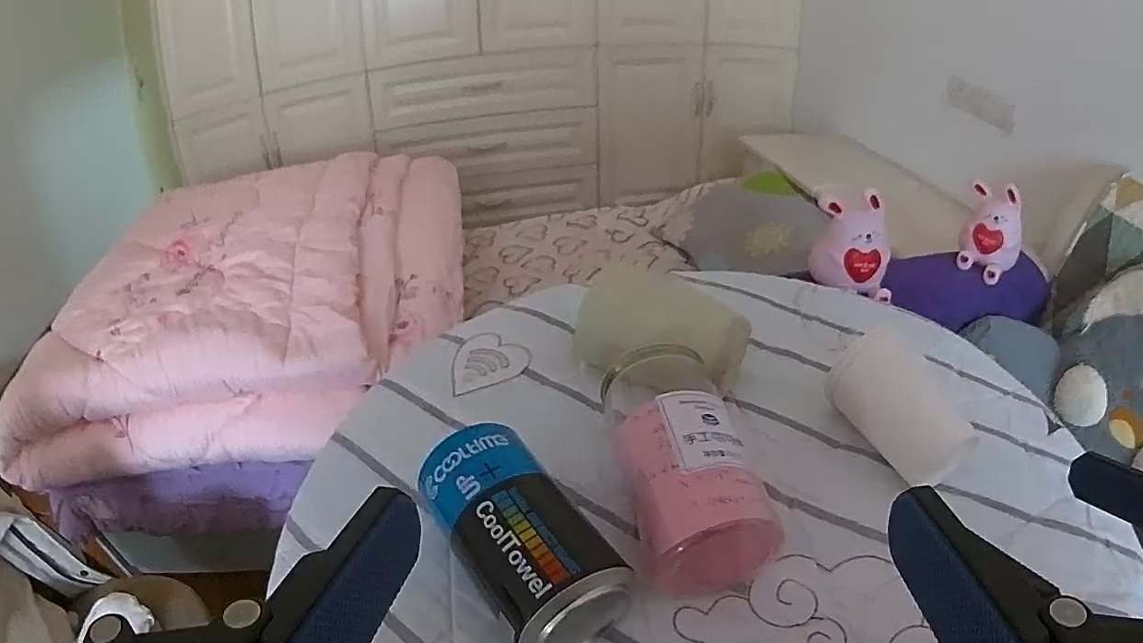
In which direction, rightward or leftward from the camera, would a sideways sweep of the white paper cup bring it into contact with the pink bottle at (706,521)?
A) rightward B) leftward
B
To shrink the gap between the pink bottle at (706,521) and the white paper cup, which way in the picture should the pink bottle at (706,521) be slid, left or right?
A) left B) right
B
